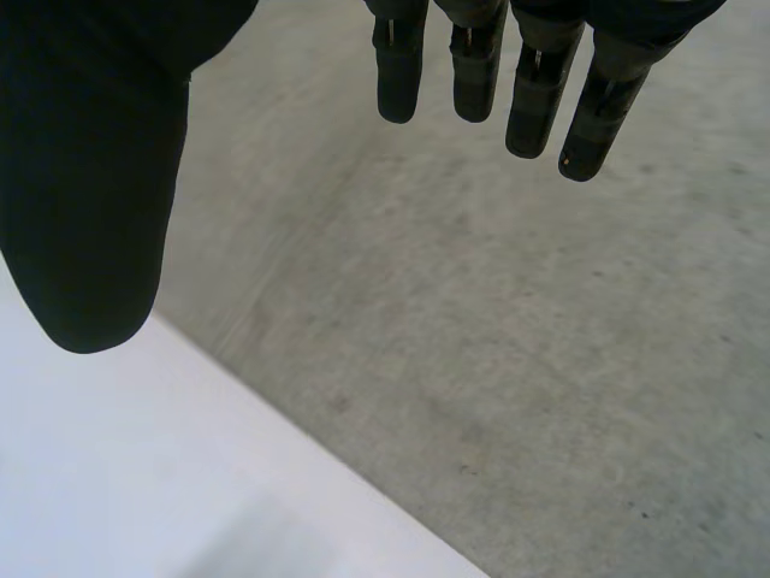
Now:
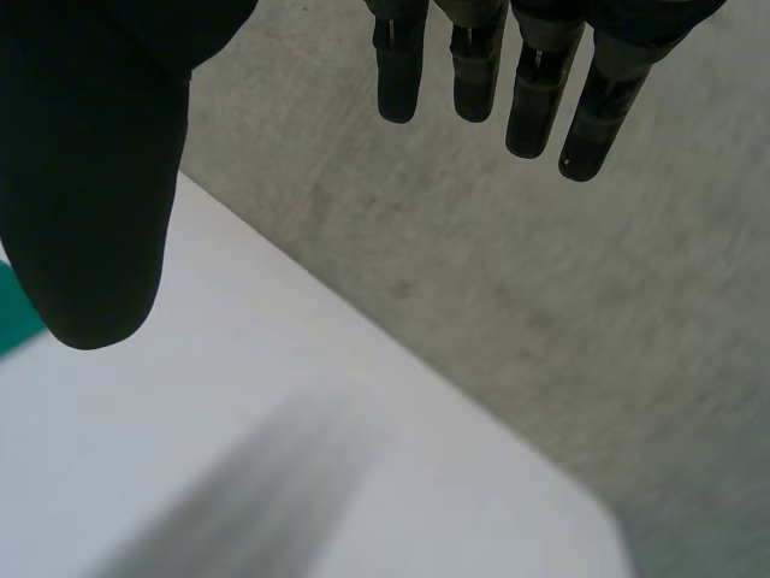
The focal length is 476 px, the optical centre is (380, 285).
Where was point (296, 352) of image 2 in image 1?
[227, 481]
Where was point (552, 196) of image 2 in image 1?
[477, 315]
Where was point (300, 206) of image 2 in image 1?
[240, 323]
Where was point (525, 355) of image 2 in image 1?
[461, 468]
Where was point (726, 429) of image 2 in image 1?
[654, 537]
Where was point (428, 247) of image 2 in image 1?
[365, 363]
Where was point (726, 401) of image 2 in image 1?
[651, 509]
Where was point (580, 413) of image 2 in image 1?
[518, 526]
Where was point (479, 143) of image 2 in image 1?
[409, 268]
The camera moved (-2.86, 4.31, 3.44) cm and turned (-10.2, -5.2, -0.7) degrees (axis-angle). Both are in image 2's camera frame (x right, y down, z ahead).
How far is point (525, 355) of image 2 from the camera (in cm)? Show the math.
Same point in image 1: (461, 468)
Lens distortion: small
Without the rotation = (461, 468) rotated by (10.2, 5.2, 0.7) degrees = (499, 380)
Disparity in x = 499 - 525 = -26 px
Pixels from centre = 499 - 380 = 119 px
Depth = (focal length * move right - pixels from centre * move ahead) / disparity = (476 * (-2.86) - 119 * 3.44) / (-26) = (-1361.36 - 409.36) / (-26) = -1770.72 / (-26) = 68.1 cm
